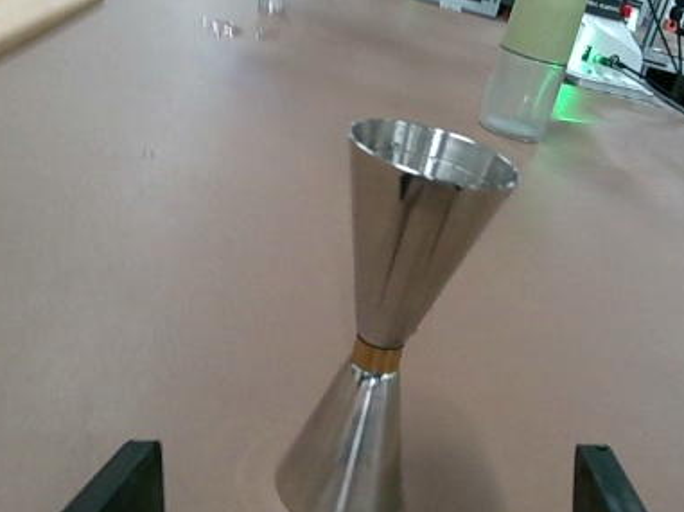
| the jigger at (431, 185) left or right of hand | right |
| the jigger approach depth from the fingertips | 13mm |
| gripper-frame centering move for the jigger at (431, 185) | right: 14mm, then up: 63mm |
